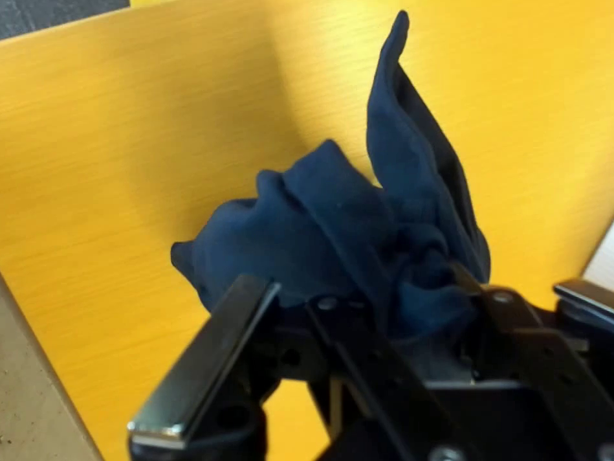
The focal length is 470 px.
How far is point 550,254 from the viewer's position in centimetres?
48.8

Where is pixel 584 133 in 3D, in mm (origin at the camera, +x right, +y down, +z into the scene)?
(270, -95, 446)

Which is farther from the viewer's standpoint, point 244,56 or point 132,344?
point 132,344

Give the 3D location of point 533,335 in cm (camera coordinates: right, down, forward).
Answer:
(5.0, 2.3, 10.2)

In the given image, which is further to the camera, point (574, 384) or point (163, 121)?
point (163, 121)

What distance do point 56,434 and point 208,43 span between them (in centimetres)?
36.7

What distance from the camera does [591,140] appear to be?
45.0cm

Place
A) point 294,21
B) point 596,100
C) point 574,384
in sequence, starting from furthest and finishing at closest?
point 596,100
point 294,21
point 574,384

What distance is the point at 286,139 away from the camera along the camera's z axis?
0.413 meters

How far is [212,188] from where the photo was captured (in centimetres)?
41.9

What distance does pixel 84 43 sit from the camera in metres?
0.371

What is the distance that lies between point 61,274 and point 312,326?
0.375 meters

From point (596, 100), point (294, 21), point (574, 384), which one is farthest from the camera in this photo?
point (596, 100)

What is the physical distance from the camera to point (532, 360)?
0.304 feet

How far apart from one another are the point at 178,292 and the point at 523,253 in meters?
0.348

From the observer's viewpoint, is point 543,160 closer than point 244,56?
No

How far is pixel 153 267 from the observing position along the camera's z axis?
43.6cm

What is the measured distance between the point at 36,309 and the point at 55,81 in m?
0.198

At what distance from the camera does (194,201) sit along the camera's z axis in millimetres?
421

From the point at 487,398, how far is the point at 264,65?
1.151 ft

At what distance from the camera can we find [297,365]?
122mm

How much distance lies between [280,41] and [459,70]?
0.517 feet

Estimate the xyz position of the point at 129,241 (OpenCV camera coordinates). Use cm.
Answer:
(-15.4, 0.9, 42.5)
